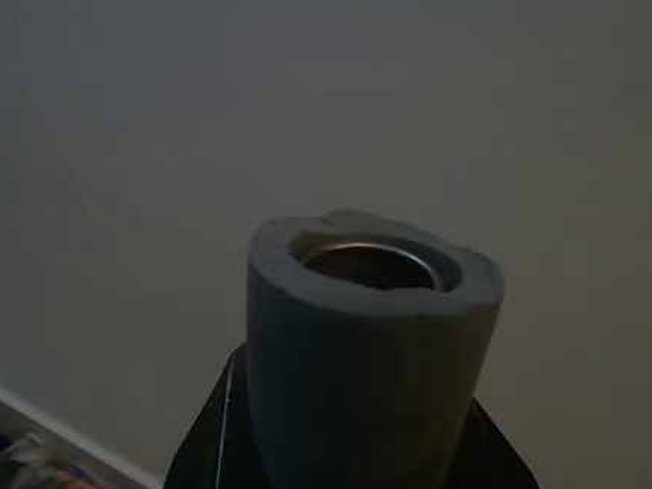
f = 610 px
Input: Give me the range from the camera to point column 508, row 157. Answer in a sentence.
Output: The camera sees point column 508, row 157 at a depth of 44.7 cm.
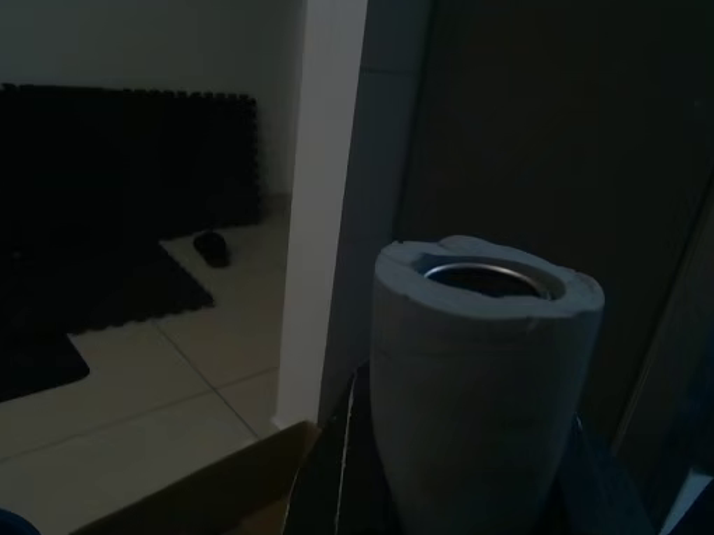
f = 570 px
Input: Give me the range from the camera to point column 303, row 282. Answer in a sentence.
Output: The camera sees point column 303, row 282 at a depth of 96.1 cm.
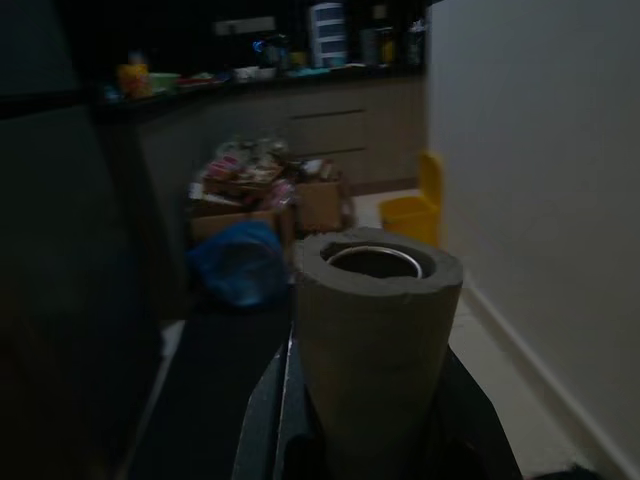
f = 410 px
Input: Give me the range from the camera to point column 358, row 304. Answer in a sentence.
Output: The camera sees point column 358, row 304 at a depth of 5.9 cm.
